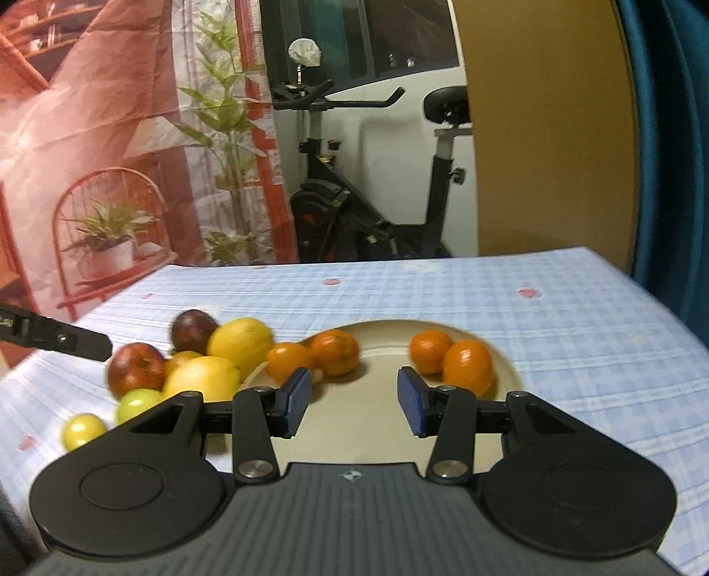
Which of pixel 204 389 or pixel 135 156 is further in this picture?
pixel 135 156

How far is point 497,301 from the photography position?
35.6cm

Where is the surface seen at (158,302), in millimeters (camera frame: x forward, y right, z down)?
(500, -332, 17)

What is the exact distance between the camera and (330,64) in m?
1.51

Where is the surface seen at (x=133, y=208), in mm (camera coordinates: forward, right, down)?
(876, -705, -272)

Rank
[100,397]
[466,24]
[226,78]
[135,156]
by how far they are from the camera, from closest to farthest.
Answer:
[100,397]
[466,24]
[135,156]
[226,78]

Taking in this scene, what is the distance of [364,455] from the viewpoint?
192 millimetres

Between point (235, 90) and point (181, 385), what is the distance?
120.6 centimetres

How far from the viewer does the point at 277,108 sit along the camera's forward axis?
1.06 meters

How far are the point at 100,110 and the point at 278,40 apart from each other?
1266 mm

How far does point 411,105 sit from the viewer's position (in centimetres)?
119.9

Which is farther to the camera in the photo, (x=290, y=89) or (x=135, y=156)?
(x=290, y=89)

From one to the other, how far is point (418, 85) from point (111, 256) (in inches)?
50.80

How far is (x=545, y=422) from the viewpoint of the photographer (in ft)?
0.23

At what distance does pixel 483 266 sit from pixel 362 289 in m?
0.18

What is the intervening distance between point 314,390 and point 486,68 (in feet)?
1.95

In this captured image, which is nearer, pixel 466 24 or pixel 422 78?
pixel 466 24

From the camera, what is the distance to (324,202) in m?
1.31

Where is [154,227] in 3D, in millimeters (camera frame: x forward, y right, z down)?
(946, -655, -218)

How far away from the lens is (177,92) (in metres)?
0.87

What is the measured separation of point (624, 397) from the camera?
18.4 centimetres

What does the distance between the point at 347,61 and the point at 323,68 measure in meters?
0.15

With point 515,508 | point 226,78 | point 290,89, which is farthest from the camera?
point 290,89
